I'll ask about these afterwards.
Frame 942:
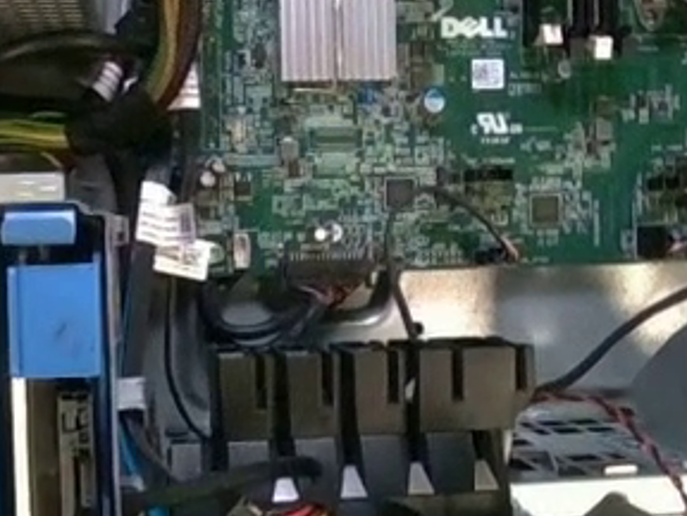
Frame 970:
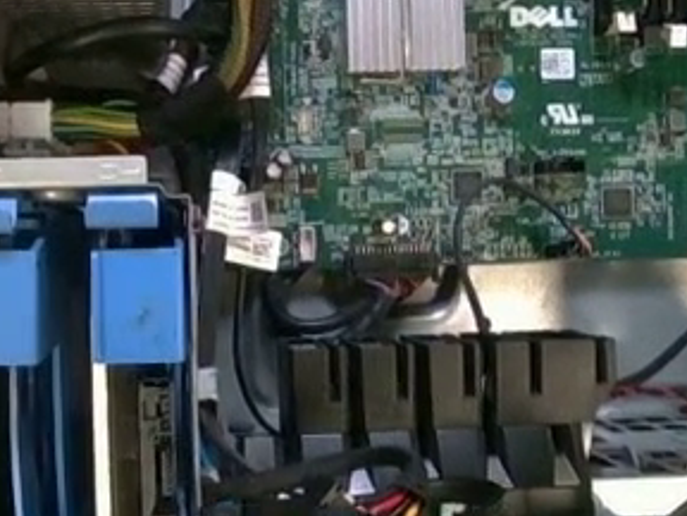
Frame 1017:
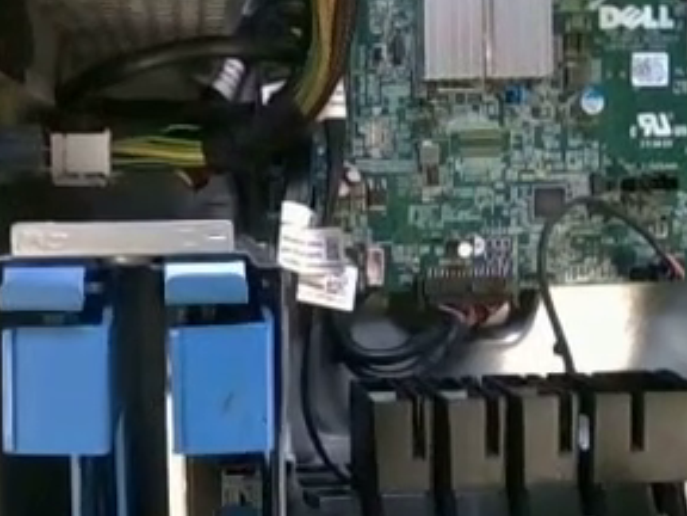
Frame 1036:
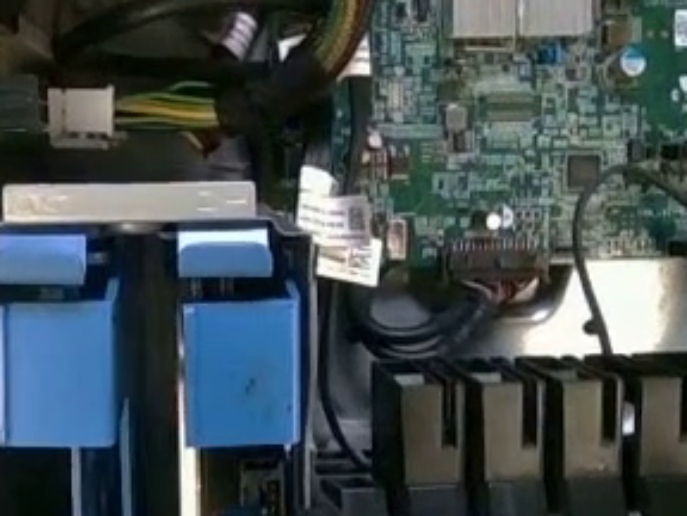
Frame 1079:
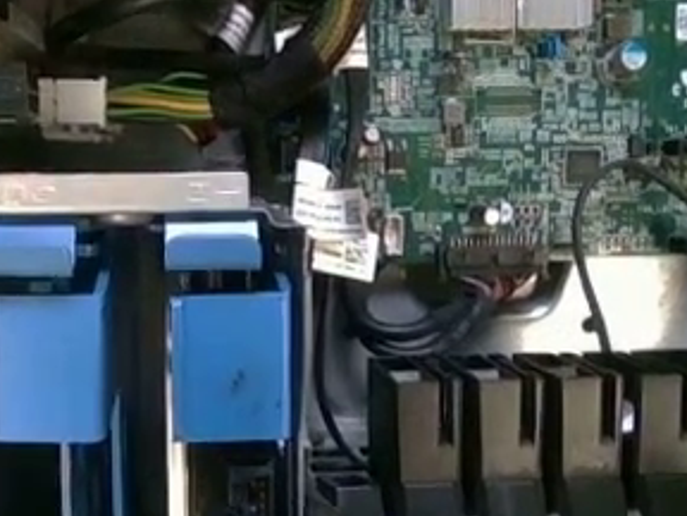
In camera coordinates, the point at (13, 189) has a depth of 15 centimeters.
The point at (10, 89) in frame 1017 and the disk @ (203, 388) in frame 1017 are 8 centimeters apart.
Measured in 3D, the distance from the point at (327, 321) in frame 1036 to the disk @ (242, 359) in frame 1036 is 14 centimeters.
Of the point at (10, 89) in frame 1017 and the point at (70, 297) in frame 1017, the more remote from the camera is the point at (10, 89) in frame 1017.
